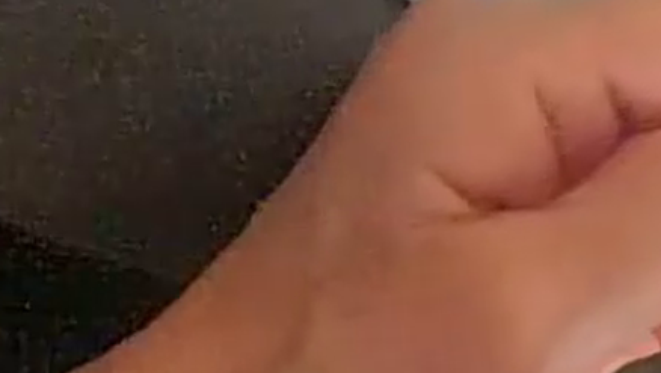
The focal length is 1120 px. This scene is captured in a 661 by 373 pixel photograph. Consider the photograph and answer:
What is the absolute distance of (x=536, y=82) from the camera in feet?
0.517

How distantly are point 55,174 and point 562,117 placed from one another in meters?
0.114

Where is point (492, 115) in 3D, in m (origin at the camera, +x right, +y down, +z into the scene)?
(0.022, -0.010, 0.157)

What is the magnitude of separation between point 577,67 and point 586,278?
0.031 meters

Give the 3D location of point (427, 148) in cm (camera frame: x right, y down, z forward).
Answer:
(1.4, -0.5, 15.9)

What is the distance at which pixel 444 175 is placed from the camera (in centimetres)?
15.7

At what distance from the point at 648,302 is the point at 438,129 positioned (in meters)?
0.036

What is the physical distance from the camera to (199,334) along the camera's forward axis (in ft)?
0.588

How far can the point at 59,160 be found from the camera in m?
0.230

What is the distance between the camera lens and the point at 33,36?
0.227 metres

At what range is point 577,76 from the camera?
0.524ft

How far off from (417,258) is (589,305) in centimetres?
2.3

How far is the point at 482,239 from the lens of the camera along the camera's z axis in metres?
0.153

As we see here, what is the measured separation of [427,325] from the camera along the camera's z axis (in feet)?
0.505

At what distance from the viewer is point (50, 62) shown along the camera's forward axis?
0.750 ft

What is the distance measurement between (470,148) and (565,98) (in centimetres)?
1.6

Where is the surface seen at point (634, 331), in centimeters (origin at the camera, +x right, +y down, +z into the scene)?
(4.1, 1.9, 15.5)
